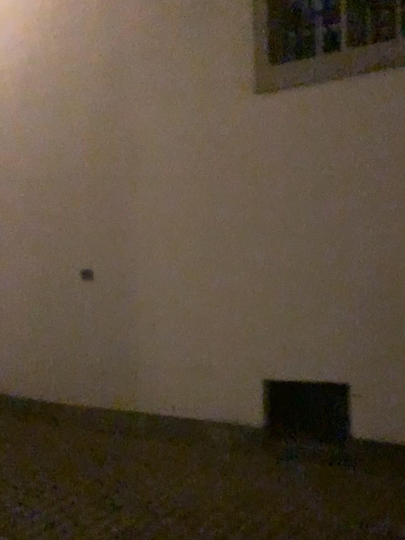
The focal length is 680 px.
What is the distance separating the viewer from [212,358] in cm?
467

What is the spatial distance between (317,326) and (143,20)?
2.51 metres

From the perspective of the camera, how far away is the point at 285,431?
4369 mm

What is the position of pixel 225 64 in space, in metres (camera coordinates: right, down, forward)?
(0.16, -1.37, 4.62)

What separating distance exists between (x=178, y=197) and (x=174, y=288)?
65 centimetres

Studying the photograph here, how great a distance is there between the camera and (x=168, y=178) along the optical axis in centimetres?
489

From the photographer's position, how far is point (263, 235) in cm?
444

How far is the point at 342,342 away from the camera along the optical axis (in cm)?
411

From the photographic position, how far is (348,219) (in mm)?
4100

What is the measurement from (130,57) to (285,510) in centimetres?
329

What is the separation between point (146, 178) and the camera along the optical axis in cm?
500

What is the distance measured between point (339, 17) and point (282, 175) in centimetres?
105

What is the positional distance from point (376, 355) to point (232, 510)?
123 cm

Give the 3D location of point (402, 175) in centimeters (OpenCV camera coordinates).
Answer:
(115, -55, 390)

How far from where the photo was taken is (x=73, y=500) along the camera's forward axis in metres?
4.02

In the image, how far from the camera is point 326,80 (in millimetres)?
4230

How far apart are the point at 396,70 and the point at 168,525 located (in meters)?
2.86

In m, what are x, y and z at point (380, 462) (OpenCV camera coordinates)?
(1.08, 1.17, 4.03)
